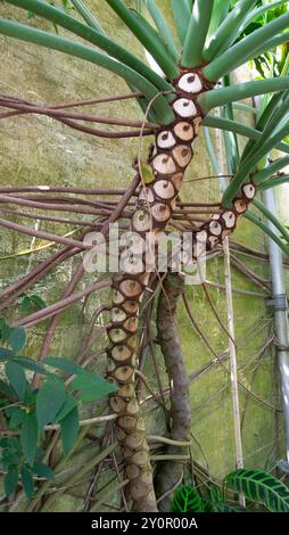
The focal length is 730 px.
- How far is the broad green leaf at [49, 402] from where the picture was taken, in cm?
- It's roughly 221.6cm from the lens.
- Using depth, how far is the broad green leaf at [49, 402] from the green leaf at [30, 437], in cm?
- I get 18.7cm.
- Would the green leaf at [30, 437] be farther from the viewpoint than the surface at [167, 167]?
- nope
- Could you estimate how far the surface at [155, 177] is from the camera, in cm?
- That's 292.2cm.
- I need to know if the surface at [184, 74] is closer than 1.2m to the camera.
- nope
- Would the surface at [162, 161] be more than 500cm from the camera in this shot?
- nope
